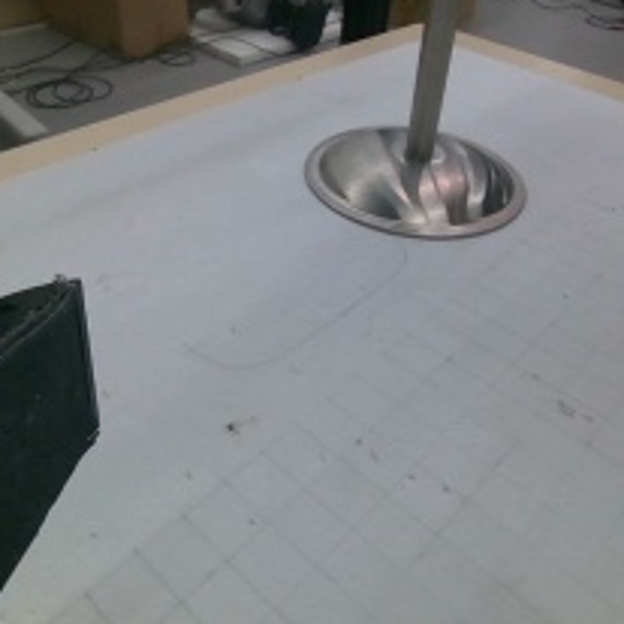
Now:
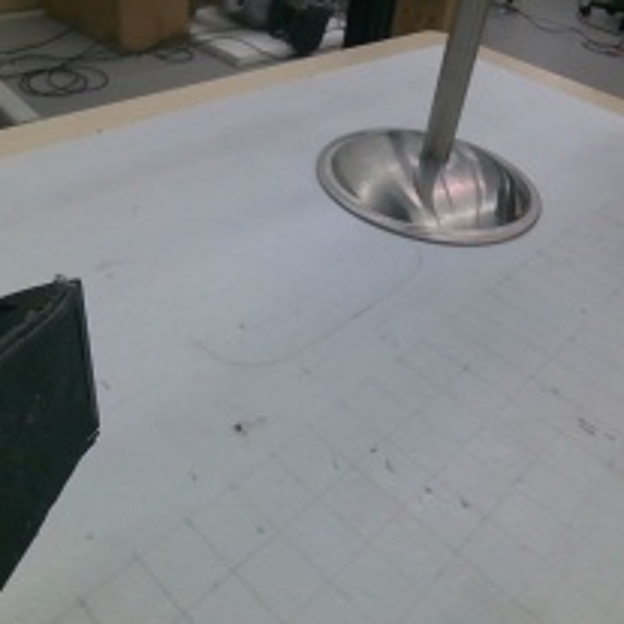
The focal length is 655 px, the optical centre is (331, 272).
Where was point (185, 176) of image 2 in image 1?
[178, 187]
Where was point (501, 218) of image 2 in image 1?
[487, 210]
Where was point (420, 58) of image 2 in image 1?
[408, 53]
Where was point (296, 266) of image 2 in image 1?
[286, 269]
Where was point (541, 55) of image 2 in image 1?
[543, 35]
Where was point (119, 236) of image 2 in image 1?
[115, 250]
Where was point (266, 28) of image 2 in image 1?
[266, 26]
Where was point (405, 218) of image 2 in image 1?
[393, 216]
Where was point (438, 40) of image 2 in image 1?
[427, 33]
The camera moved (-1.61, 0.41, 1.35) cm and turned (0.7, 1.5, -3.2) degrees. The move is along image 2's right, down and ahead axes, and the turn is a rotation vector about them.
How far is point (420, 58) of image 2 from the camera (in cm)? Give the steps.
Match in image 1: (408, 53)
Lens distortion: small
Corrected for the turn = (408, 53) rotated by (-0.7, -1.5, 3.2) degrees = (402, 67)
Disparity in x = 402 - 420 = -18 px
Pixels from centre = 402 - 331 = 71 px
Depth = (focal length · move right - pixels from centre · move ahead) / disparity = (655 · (-1.61) - 71 · 1.35) / (-18) = (-1054.55 - 95.85) / (-18) = -1150.4 / (-18) = 63.9 cm
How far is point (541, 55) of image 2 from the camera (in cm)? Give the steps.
Match in image 1: (543, 35)
Lens distortion: small
Corrected for the turn = (543, 35) rotated by (-0.7, -1.5, 3.2) degrees = (536, 57)
Disparity in x = 536 - 541 = -5 px, too small to triangulate
Depth ≈ 279.1 cm
